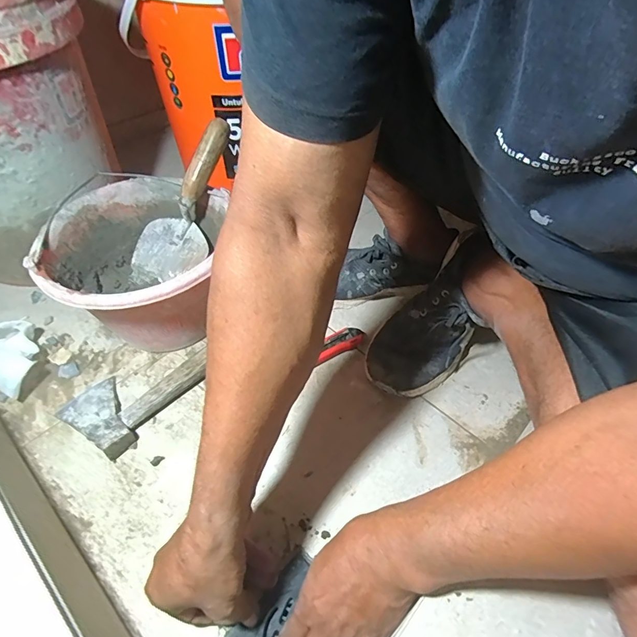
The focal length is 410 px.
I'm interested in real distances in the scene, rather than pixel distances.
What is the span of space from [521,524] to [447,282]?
318 mm

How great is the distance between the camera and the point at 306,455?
0.503m

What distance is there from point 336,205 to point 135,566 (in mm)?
413

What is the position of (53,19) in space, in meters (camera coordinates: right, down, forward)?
(-0.315, -0.357, 0.489)

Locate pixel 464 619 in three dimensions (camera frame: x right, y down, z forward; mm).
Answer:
(108, 223, 307)

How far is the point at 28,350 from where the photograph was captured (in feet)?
1.787

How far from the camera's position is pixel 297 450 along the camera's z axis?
1.659ft

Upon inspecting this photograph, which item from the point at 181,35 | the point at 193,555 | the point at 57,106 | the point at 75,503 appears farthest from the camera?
the point at 181,35

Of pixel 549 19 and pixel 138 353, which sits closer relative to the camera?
pixel 549 19

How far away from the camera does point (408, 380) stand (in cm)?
54.2

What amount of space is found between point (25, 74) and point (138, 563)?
56.3 centimetres

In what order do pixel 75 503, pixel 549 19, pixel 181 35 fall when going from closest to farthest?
pixel 549 19 < pixel 75 503 < pixel 181 35

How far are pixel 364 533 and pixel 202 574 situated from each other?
13.2 cm

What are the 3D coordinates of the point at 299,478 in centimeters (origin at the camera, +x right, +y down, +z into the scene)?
(-2.3, 18.7, 48.6)

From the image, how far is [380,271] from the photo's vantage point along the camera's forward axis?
2.010 feet

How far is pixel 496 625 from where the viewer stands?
306 mm

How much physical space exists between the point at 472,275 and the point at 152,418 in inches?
17.17

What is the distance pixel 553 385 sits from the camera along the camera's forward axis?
33.4 cm

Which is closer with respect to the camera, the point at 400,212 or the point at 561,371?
the point at 561,371

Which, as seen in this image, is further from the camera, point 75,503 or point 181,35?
point 181,35

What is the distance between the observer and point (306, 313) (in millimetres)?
315

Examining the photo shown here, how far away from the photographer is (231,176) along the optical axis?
0.776m

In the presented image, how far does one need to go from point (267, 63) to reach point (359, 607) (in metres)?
0.382
